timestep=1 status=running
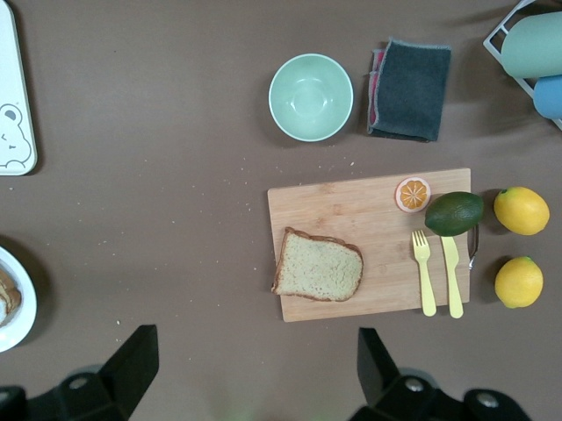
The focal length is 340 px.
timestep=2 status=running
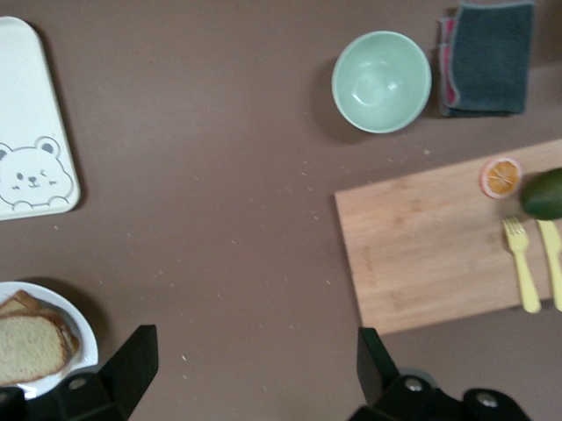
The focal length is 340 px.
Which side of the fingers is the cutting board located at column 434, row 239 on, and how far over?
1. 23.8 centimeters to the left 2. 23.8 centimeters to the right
2
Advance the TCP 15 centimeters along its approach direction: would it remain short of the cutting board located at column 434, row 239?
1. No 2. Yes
2
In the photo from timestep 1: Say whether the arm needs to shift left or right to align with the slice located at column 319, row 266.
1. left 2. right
2
